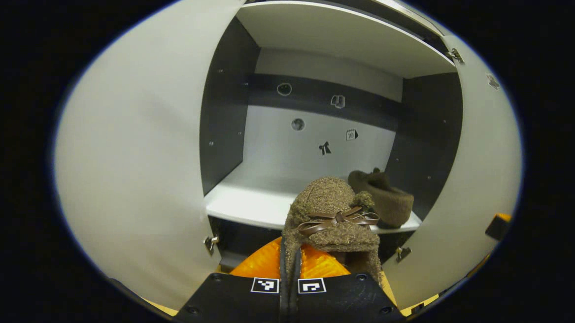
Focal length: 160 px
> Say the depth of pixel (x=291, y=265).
8.8 cm.
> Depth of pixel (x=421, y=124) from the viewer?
31.2 cm.
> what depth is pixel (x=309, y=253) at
10.2 cm.
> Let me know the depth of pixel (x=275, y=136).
45.6 cm.
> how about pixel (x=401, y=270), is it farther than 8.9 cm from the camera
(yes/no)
Yes.
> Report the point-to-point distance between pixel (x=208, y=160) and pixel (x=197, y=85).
14.8 cm.
